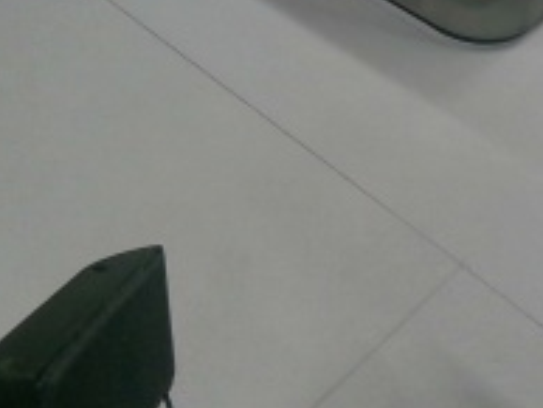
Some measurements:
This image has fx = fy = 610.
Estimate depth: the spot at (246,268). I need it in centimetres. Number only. 15.2
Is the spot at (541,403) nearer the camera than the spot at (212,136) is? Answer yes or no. yes
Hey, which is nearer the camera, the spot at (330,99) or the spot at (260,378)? spot at (260,378)
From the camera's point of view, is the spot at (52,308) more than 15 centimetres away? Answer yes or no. no
